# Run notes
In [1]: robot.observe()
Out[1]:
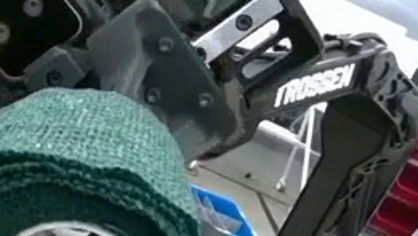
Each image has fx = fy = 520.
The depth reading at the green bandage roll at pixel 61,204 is 8.6 cm.
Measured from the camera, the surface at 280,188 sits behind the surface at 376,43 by 480.4 cm.
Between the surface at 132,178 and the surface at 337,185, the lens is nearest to the surface at 132,178.
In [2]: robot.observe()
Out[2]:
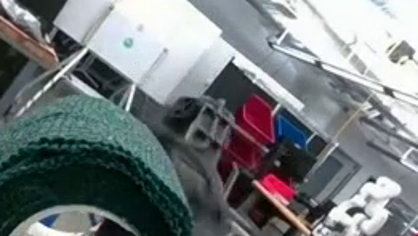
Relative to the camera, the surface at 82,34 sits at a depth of 486.7 cm.
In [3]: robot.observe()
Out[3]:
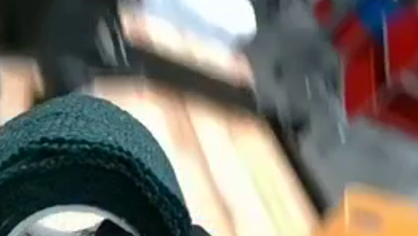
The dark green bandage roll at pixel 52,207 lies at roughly 9.3 cm from the camera.
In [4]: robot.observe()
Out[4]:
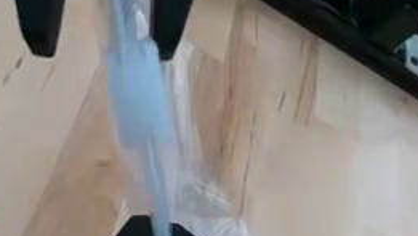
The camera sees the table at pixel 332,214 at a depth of 38.7 cm.
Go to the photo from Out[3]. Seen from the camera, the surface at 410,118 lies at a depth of 344.9 cm.
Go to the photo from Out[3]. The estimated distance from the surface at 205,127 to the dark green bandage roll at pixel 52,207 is 62.3 cm.
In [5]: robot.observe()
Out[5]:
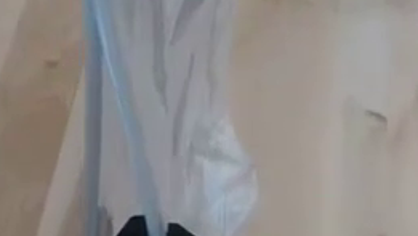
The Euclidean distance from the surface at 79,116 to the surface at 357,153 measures 19.6 cm.
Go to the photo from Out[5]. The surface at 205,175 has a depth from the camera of 30.7 cm.
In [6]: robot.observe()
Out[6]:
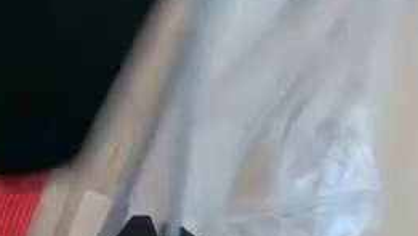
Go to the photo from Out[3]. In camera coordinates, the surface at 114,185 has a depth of 9.4 cm.
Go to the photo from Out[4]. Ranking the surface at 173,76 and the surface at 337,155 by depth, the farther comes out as the surface at 337,155.
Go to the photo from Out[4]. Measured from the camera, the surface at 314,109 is 43.8 cm away.
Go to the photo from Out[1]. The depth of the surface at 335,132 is 53.3 cm.
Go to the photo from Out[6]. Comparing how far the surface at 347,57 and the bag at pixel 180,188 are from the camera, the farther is the surface at 347,57.
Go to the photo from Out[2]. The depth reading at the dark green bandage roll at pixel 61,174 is 9.5 cm.
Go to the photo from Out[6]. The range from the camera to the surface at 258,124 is 29.0 cm.
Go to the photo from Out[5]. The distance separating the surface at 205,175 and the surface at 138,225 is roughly 20.9 cm.
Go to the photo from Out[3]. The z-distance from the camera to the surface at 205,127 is 71.6 cm.
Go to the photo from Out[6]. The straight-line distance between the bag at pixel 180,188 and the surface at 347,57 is 13.3 cm.
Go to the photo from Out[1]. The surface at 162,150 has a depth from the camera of 10.8 cm.
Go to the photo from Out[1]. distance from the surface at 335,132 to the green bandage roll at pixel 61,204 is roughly 47.0 cm
